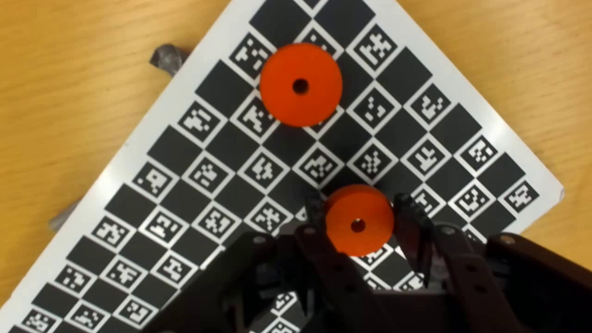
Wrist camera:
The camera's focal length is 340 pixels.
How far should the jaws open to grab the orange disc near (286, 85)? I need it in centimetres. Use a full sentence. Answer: The span of the orange disc near (286, 85) from edge to edge is 3.6cm.
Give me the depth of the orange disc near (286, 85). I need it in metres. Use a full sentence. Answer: The estimated depth of the orange disc near (286, 85) from the camera is 0.148m.
